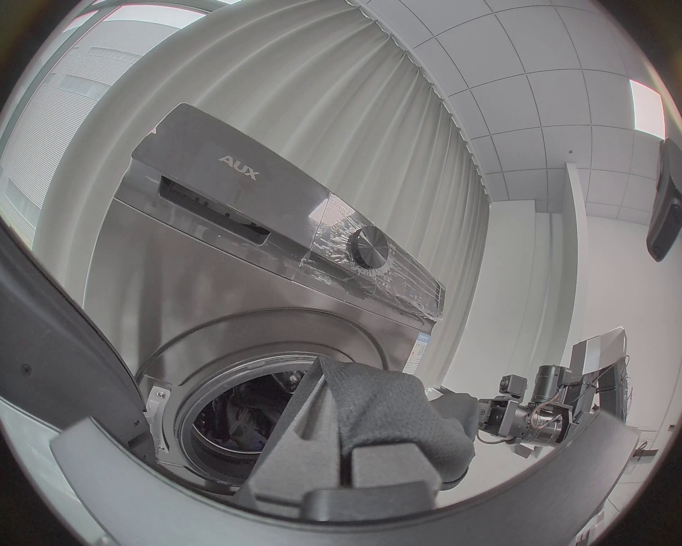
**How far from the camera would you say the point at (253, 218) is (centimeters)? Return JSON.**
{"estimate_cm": 16.3}

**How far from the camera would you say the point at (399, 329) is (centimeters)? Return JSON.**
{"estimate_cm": 32.2}

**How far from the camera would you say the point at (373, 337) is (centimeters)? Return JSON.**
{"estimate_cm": 29.0}

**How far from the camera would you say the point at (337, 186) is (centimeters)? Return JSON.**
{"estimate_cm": 78.2}

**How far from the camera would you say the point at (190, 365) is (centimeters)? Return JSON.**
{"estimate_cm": 15.6}

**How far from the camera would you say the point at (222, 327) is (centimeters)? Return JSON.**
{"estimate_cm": 17.1}

